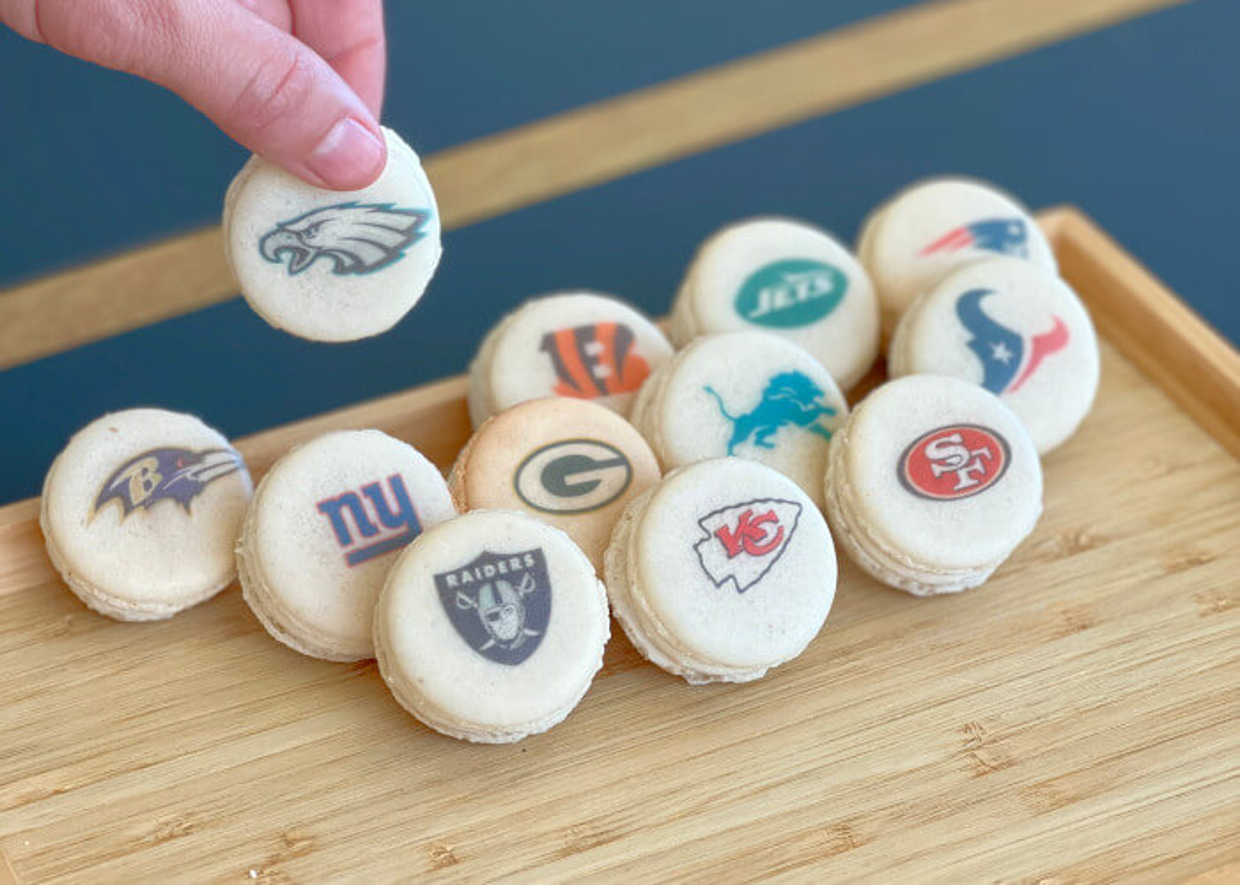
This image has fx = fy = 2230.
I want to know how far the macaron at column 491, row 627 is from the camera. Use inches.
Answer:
16.7 in
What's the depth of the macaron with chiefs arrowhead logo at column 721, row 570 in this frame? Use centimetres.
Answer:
43.6 cm
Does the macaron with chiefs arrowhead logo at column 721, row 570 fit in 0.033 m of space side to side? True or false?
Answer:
false
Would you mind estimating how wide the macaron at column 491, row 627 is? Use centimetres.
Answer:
4.5 cm
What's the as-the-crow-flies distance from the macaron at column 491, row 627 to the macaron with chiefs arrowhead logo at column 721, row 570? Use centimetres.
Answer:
4.7 cm
